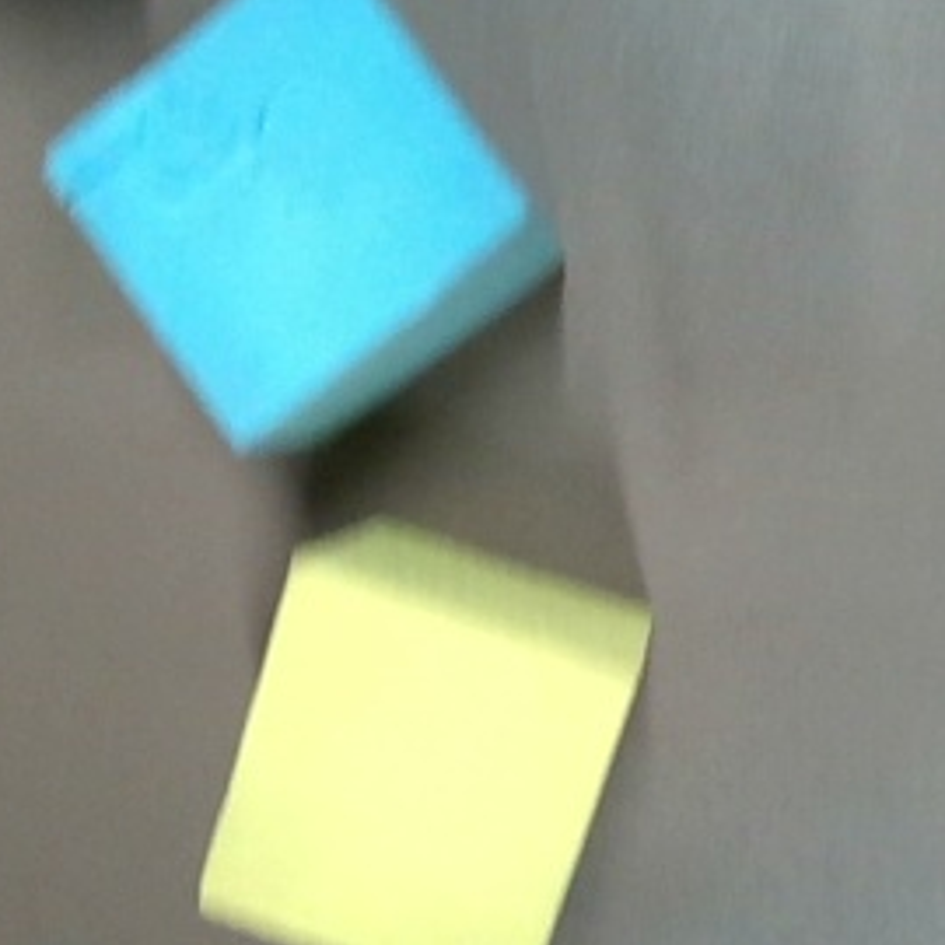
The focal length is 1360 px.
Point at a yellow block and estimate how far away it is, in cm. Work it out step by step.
Position in the image: (442, 694)
Opposite edges: (254, 708), (589, 822)
Apparent size = sqrt((589 - 254)**2 + (822 - 708)**2) = 354 px
Real size ~ 5.9 cm
Depth = focal length * real size / apparent size = 1360 * 5.9 / 354 = 22.7 cm
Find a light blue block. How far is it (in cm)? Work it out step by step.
Position in the image: (288, 187)
Opposite edges: (141, 311), (449, 92)
Apparent size = sqrt((449 - 141)**2 + (311 - 92)**2) = 378 px
Real size ~ 6.2 cm
Depth = focal length * real size / apparent size = 1360 * 6.2 / 378 = 22.3 cm
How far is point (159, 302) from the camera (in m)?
0.225
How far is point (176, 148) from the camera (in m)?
0.223
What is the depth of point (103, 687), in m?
0.299
